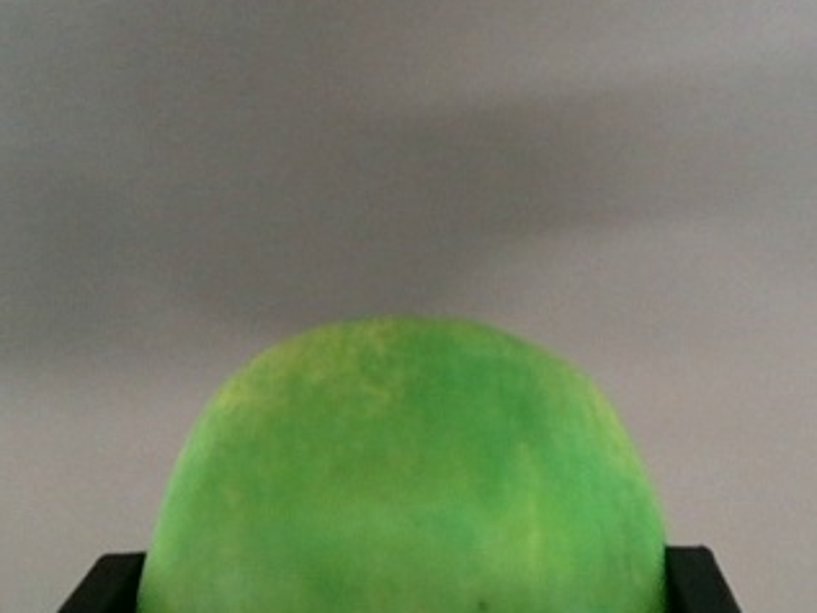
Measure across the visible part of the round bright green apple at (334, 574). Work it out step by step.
Real size ≈ 7.1 cm
Endpoints: (145, 574), (661, 574)
Apparent size = 661 − 145 = 516 px
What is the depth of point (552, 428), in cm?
14.1
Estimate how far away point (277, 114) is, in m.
0.27
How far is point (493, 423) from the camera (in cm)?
13.7
